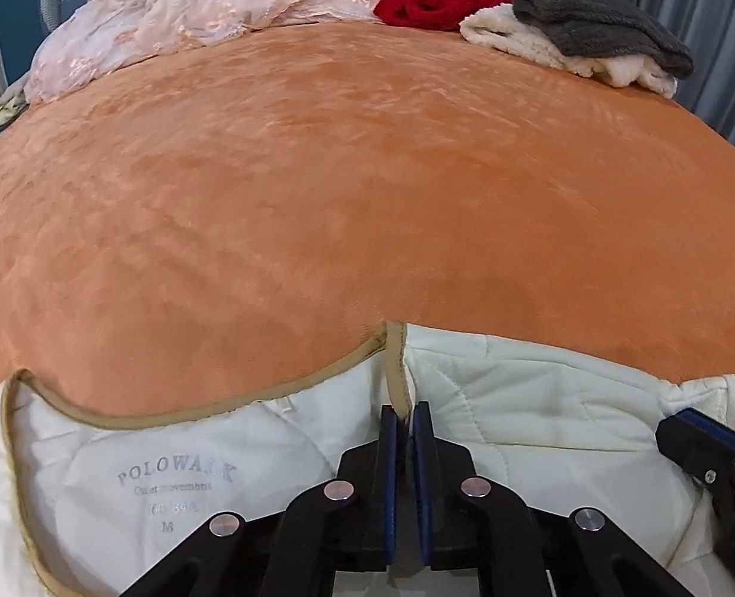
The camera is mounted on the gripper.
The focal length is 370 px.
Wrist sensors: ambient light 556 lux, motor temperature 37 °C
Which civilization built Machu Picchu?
Machu Picchu was built by the Inca.
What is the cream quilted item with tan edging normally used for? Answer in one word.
Warmth
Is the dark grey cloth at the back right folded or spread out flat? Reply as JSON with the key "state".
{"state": "folded"}
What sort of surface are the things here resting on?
A soft orange bed-like surface
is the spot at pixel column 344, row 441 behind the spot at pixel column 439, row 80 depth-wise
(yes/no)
No.
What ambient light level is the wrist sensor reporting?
The ambient light sensor reads 556 lux.
